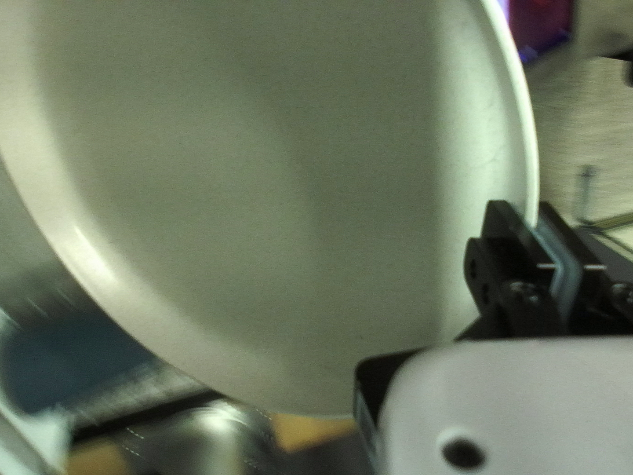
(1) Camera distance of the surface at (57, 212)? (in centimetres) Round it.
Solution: 22 centimetres
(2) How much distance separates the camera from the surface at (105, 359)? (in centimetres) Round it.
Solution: 44 centimetres
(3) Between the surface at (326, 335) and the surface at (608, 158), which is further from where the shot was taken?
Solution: the surface at (608, 158)
